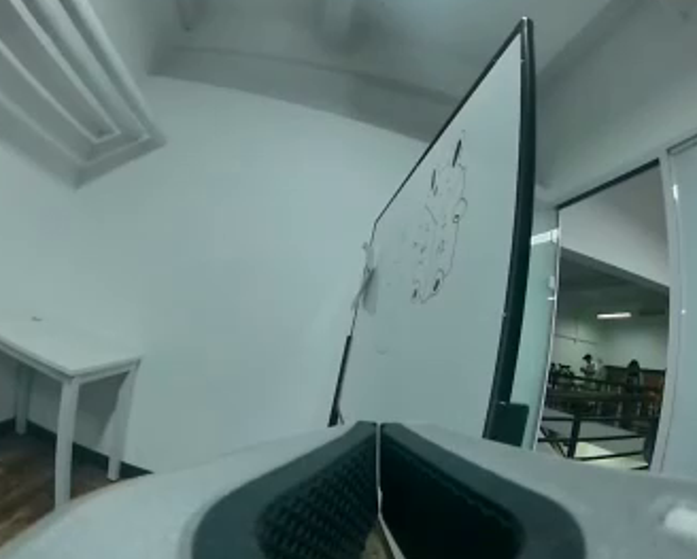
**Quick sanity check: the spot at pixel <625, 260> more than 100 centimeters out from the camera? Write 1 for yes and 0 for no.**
1

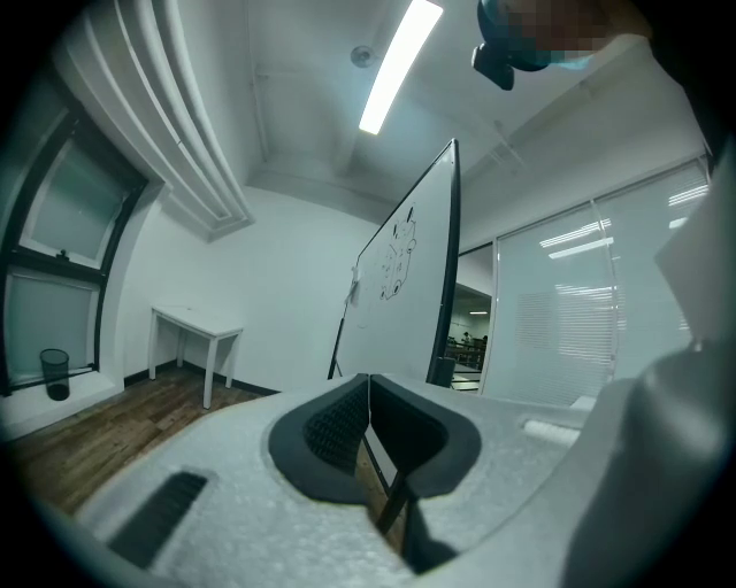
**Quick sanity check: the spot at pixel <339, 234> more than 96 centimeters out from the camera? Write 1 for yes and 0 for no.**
1

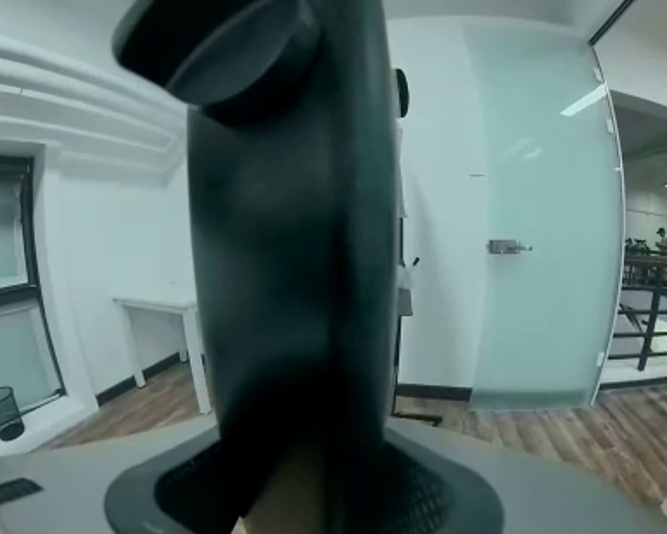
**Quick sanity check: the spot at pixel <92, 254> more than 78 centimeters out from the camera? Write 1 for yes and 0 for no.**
1

